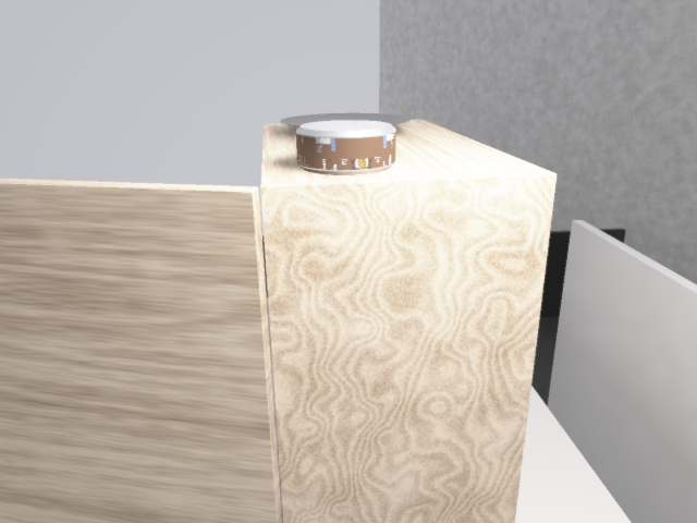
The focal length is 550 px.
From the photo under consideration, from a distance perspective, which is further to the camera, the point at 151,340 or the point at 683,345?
the point at 683,345

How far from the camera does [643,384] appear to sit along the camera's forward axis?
0.890 metres

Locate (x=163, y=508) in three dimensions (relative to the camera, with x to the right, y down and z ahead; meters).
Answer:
(-0.176, 0.235, 0.529)

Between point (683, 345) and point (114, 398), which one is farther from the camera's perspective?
point (683, 345)

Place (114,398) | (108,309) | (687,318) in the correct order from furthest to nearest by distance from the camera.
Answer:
(687,318), (114,398), (108,309)

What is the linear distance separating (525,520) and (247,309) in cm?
49.3

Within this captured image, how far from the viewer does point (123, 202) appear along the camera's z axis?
0.422 metres

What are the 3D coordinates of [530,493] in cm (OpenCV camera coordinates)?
(24.4, 30.9, 74.1)

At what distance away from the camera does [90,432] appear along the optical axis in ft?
1.682

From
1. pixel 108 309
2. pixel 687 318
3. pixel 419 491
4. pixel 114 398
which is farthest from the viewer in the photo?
pixel 687 318

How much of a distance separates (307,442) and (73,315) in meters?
0.229

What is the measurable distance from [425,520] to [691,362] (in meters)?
0.481

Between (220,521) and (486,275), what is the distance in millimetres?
336

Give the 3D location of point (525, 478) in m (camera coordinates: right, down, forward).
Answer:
(0.244, 0.300, 0.766)

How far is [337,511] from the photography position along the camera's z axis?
1.714 feet

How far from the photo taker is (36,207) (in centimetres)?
43.9

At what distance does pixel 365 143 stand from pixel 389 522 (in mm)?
360

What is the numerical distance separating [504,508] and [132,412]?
36.9 cm

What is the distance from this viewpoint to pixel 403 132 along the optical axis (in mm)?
686

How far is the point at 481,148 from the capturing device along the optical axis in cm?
56.2

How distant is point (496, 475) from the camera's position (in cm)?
53.4

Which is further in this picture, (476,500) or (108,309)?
(476,500)

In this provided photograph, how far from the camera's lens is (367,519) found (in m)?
0.531
